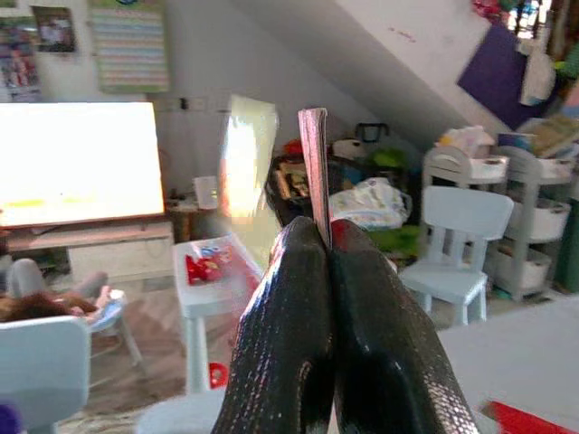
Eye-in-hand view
Guess how far point (x=292, y=256) is from the lens. 7.0 centimetres
Depth of point (x=202, y=334) minus depth of point (x=270, y=293)? 96.9 centimetres
Please tell me the depth of point (x=202, y=368) as seen from the camera. 105.1 centimetres
What's the camera's distance to point (x=457, y=394)? 6.1 centimetres
Answer this for the image: point (x=204, y=271) closer to the camera than point (x=507, y=400)? (yes/no) no
